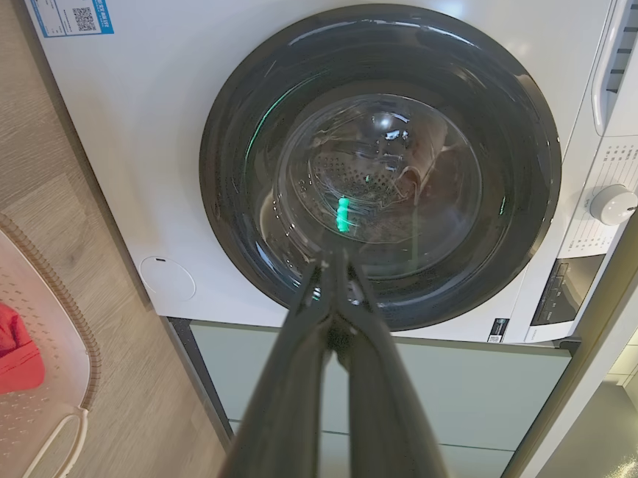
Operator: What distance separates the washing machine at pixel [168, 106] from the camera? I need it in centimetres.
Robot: 49.0
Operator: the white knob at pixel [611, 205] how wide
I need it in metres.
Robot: 0.055
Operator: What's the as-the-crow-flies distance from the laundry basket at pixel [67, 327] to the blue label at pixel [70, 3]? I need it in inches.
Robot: 15.8
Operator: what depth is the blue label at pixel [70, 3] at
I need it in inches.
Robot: 17.2
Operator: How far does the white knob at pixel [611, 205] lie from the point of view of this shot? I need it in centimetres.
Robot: 46.2
